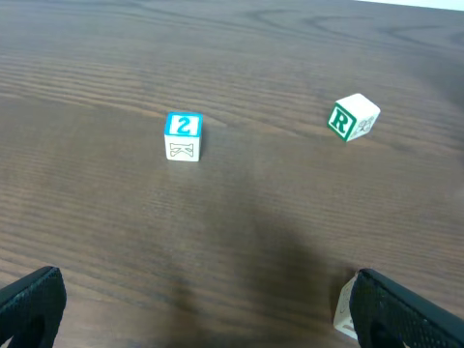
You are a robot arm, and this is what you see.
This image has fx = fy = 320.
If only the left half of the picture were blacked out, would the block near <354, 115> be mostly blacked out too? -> No
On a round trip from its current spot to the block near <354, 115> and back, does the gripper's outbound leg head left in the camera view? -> No
